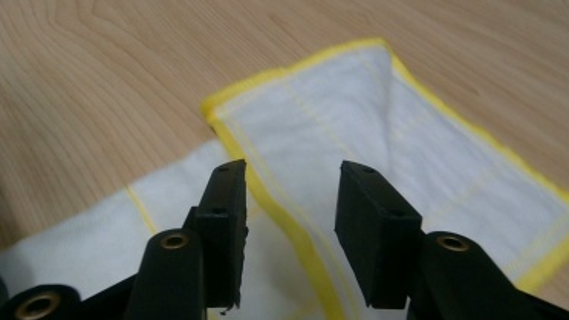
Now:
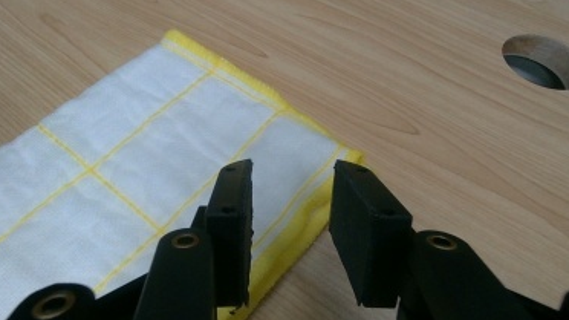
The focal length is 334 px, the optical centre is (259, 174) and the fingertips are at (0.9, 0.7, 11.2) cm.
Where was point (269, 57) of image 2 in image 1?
[482, 96]
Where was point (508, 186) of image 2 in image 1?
out of view
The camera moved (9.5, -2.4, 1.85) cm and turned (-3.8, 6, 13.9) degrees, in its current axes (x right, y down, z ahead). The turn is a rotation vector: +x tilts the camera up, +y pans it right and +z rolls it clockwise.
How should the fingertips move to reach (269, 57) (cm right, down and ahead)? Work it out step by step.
In image 1: (482, 96)
Lens distortion: small
With the camera's turn undone = (482, 96) rotated by (3.8, -6, -13.9) degrees = (413, 32)
Disparity in x = 413 − 269 = 144 px
Pixels from centre = 413 − 259 = 154 px
Depth = (focal length × move right − pixels from centre × move ahead) / disparity = (334 × 9.5 − 154 × 1.85) / 144 = (3173 − 284.9) / 144 = 2888.1 / 144 = 20.1 cm
Right of the camera = (x − centre x) × depth / focal length = (269 − 259) × 20.1 / 334 = 0.6 cm
Down from the camera = (y − centre y) × depth / focal length = (57 − 174) × 20.1 / 334 = -7.0 cm
Offset = (right, down, depth) − fingertips = (0.6, -7.0, 20.1) − (0.9, 0.7, 11.2) = (-0.3, -7.7, 8.9) cm
Between the fingers? no
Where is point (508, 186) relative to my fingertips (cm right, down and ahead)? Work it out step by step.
In image 1: out of view, so can't triangulate
Depth by eye ≈ 16.1 cm
Right of the camera ≈ 12.2 cm
Down from the camera ≈ 0.6 cm
Offset = (right, down, depth) − fingertips = (12.2, 0.6, 16.1) − (0.9, 0.7, 11.2) = (11.3, -0.1, 4.9) cm
Between the fingers? no
